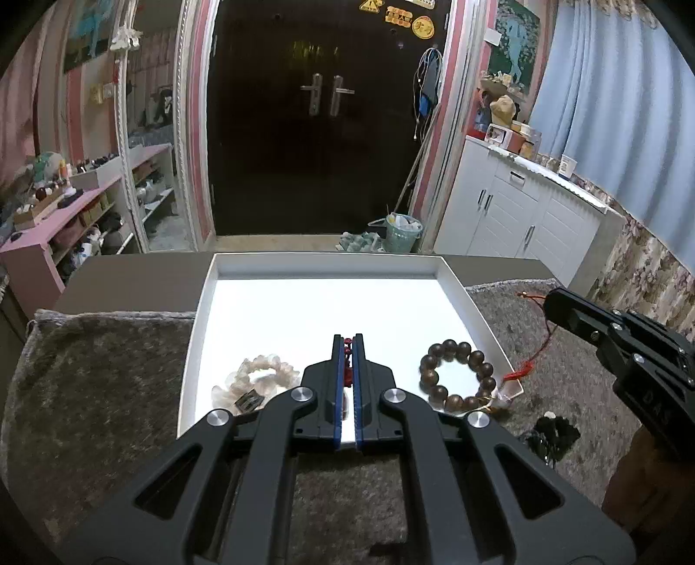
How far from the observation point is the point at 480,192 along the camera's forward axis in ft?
4.319

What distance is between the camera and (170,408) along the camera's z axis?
0.623 ft

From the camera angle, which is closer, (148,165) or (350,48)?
(350,48)

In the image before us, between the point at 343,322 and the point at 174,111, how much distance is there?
1370 mm

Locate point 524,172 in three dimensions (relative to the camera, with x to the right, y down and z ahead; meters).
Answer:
(0.829, -0.491, 0.990)

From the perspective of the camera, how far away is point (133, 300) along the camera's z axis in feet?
0.907

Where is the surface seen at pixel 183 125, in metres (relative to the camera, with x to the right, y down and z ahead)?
(-0.842, -0.778, 1.025)

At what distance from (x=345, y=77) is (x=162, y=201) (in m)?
1.563

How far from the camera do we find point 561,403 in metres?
0.242

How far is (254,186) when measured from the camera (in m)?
1.645

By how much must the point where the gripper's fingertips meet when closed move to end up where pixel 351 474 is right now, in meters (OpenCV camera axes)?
(0.003, 0.131, 0.050)

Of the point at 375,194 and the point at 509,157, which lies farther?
the point at 375,194

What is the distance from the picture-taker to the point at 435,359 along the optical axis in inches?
10.51

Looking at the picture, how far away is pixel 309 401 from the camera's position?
0.249 ft

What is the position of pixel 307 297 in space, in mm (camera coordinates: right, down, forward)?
(-50, 26, 333)

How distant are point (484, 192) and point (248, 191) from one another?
1.471 metres

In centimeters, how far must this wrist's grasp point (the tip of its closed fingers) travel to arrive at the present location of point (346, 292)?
22.5

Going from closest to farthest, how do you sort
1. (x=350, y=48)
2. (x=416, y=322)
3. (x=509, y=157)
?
(x=416, y=322) → (x=509, y=157) → (x=350, y=48)

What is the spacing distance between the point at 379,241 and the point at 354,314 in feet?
5.432

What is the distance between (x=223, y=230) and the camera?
5.867 ft

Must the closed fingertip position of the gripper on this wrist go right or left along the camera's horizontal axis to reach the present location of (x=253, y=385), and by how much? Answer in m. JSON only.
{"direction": "left", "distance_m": 0.082}

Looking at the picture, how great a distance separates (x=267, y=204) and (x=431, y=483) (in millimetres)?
1879

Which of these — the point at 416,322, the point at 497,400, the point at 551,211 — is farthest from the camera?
the point at 551,211

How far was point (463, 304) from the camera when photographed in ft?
1.129

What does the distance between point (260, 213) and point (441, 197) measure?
4.070 ft

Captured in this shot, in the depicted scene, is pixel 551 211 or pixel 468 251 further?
pixel 468 251

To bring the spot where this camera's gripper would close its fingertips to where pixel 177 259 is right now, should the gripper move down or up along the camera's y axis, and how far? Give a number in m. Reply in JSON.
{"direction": "up", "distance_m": 0.063}
